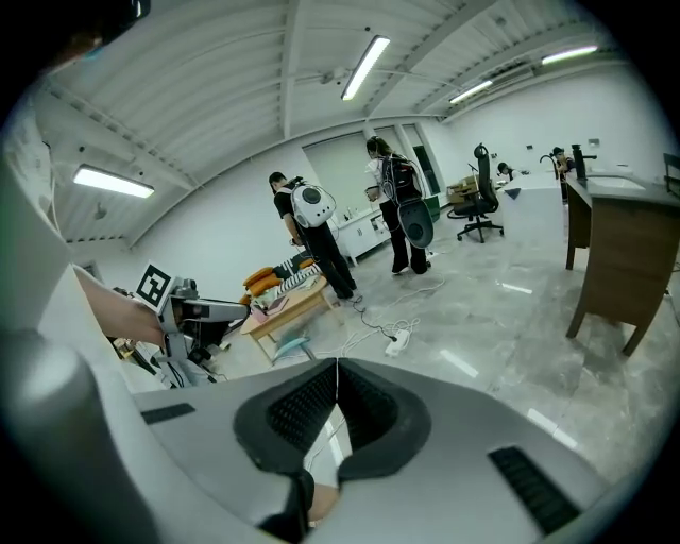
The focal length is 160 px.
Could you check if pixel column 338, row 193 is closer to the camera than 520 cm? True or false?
True.
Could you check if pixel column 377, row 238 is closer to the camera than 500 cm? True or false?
True.
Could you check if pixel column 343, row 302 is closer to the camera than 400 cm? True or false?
True.
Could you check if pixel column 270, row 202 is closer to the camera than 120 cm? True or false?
False.
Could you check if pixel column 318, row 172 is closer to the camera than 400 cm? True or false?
True.
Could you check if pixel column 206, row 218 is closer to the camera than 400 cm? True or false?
True.
